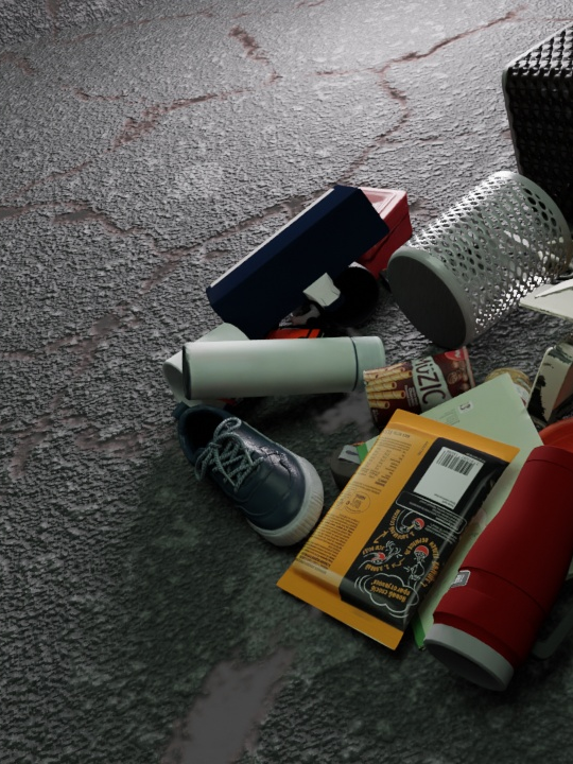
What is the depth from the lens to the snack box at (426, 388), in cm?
110.2
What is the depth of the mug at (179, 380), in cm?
119.8
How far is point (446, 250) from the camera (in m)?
1.347
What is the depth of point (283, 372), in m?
1.093
